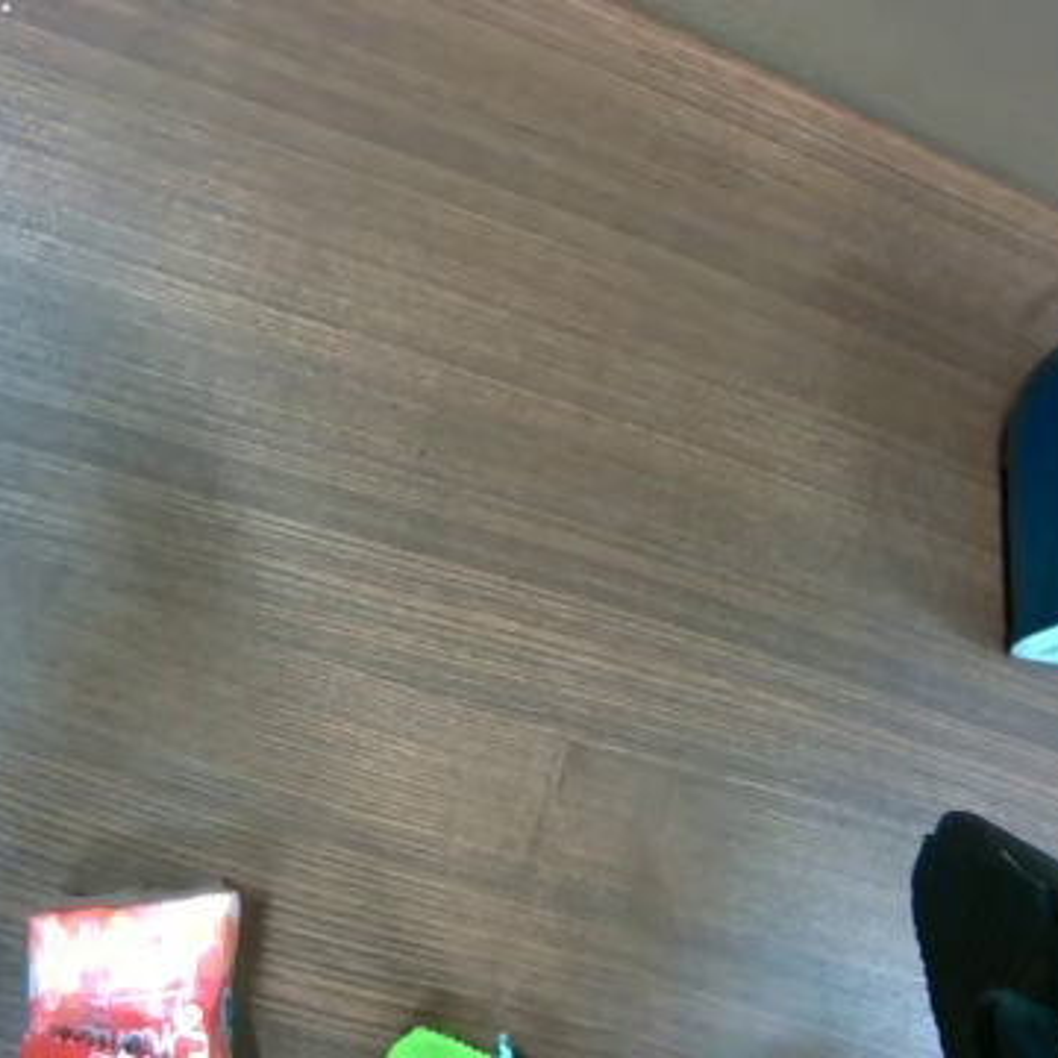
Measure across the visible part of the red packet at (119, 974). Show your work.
Actual span: about 4.8 cm
Opposite edges: (30, 974), (230, 974)
Span in the image = 230 - 30 = 200 px
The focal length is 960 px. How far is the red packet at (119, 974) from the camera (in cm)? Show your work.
Depth = focal length * actual span / span in the image = 960 * 4.8 / 200 = 23.0 cm
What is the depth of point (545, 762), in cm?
30.4
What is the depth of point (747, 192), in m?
0.374
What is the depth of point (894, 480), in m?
0.358
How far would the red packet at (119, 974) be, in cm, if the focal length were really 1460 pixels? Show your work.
Depth = focal length * actual span / span in the image = 1460 * 4.8 / 200 = 35.0 cm
